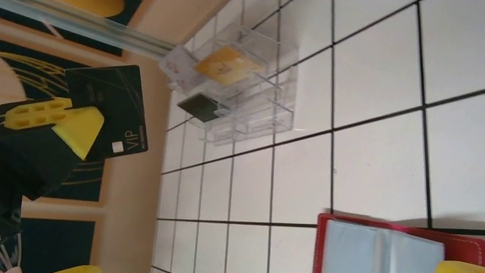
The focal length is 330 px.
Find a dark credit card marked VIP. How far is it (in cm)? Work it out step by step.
Location: (109, 112)
Edge pixels: (101, 67), (112, 157)
Apparent size = √((112 − 101)² + (157 − 67)²) = 91 px
Real size ≈ 7.9 cm
Depth = focal length × real size / apparent size = 330 × 7.9 / 91 = 28.6 cm
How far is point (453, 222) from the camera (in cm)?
24.2
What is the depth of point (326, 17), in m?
0.390
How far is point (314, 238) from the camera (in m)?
0.350
